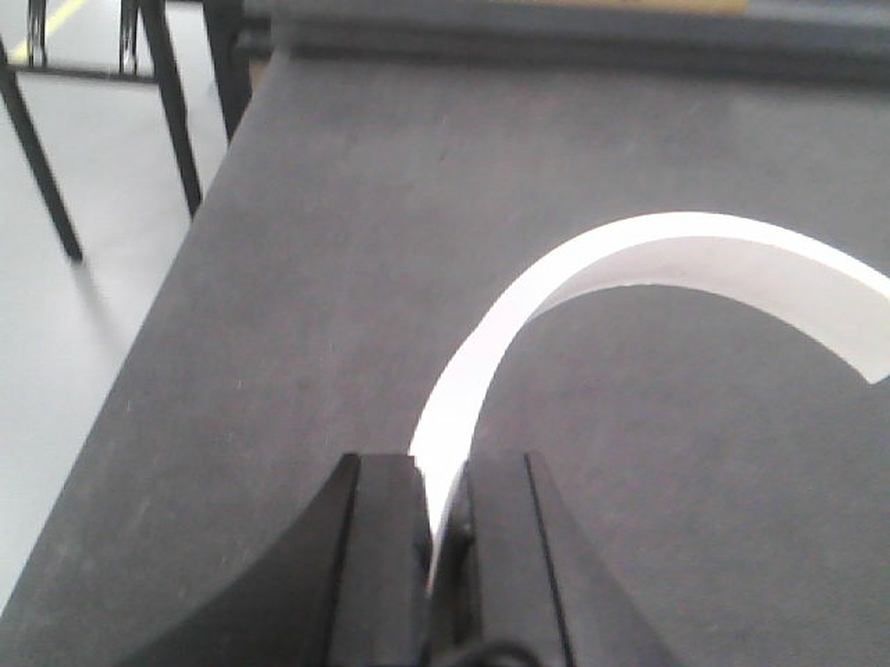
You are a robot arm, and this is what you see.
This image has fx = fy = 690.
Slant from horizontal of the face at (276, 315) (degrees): 0
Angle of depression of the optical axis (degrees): 46
